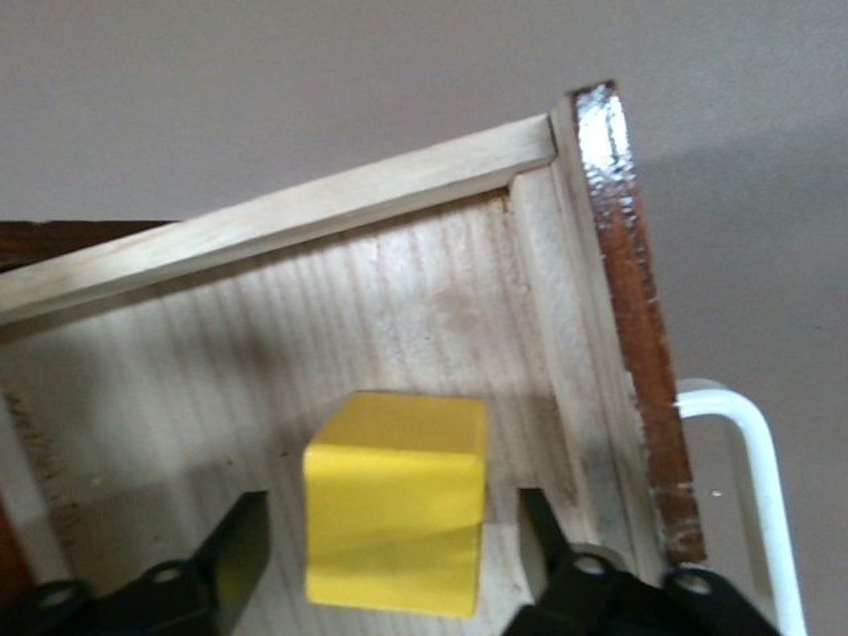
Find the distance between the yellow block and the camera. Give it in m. 0.137m.
